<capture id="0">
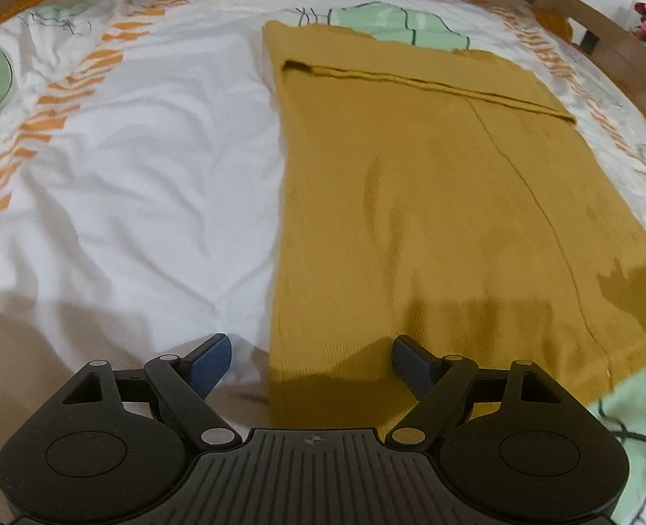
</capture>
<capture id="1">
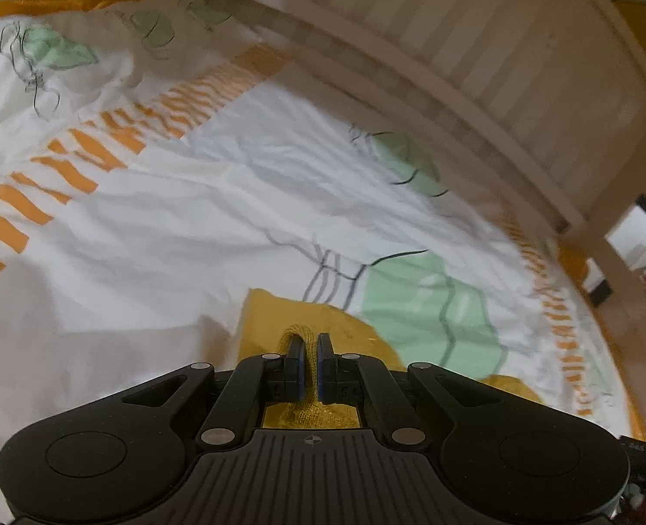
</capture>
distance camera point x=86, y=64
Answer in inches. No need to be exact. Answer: 11
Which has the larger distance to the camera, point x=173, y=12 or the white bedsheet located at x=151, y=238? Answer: point x=173, y=12
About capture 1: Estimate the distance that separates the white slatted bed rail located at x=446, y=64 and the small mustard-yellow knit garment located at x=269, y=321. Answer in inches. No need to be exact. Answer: 39
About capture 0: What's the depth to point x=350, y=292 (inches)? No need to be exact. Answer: 6
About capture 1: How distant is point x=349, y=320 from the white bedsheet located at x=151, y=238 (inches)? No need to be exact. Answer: 7
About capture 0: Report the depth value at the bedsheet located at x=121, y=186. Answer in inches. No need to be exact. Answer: 7
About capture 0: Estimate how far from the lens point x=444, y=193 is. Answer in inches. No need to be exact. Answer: 8
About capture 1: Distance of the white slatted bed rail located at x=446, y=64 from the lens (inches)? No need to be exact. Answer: 32
